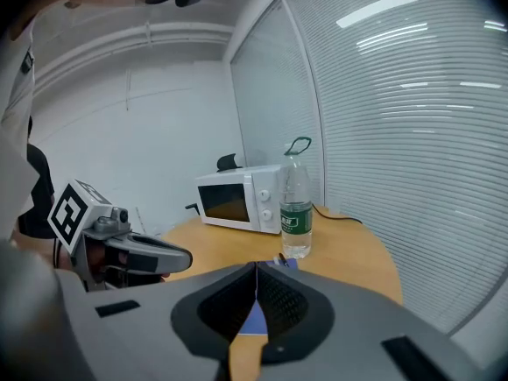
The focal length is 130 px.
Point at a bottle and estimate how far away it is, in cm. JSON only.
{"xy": [295, 202], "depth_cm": 31.4}
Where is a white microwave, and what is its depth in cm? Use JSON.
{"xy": [240, 199], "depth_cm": 50.7}
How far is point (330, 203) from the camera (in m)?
0.632
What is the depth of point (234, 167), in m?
1.388
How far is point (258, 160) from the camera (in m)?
1.368
